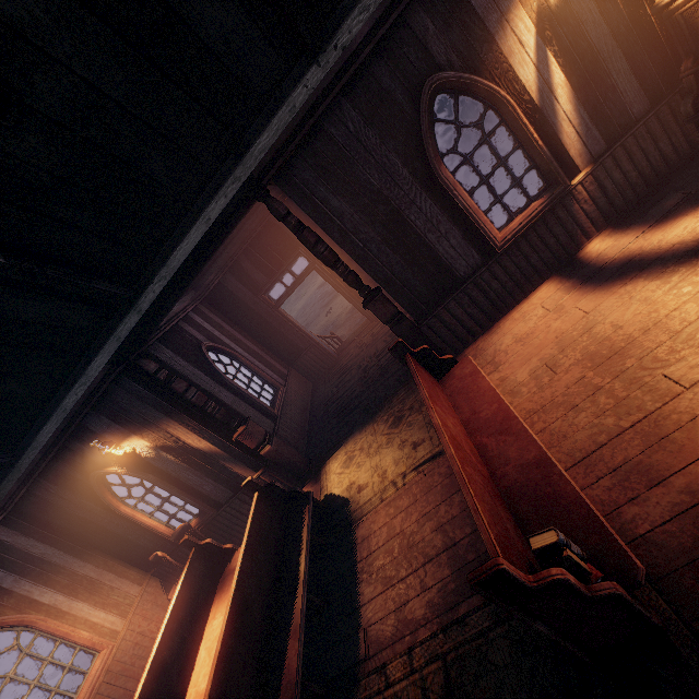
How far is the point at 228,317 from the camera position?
940cm

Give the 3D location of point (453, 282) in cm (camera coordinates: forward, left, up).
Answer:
(517, -154, 99)

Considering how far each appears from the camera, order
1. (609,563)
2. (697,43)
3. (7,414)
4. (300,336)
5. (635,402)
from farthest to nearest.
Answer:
(300,336) → (7,414) → (697,43) → (635,402) → (609,563)

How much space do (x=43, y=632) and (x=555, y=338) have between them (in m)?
9.21

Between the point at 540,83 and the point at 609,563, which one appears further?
the point at 540,83

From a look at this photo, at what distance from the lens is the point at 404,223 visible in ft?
15.7

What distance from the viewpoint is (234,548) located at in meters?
5.89

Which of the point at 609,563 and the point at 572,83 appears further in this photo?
the point at 572,83

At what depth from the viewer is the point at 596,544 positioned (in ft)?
7.27

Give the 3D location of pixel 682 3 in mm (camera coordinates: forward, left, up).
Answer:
(3512, -3342, 3473)

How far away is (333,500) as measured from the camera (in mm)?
5578

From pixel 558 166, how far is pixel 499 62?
1.43m

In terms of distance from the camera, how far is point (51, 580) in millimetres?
6367

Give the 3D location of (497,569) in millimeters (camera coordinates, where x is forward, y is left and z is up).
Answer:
(1778, -753, -1120)

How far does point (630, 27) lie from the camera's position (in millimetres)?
4012

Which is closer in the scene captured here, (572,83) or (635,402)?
(635,402)

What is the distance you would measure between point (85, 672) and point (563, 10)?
459 inches

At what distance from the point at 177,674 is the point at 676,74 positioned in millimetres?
9699

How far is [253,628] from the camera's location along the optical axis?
3857 mm

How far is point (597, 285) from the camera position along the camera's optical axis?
14.2 ft

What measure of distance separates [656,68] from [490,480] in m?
5.25

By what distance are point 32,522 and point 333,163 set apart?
853cm

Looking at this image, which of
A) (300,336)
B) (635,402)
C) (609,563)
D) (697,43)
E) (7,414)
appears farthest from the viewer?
(300,336)
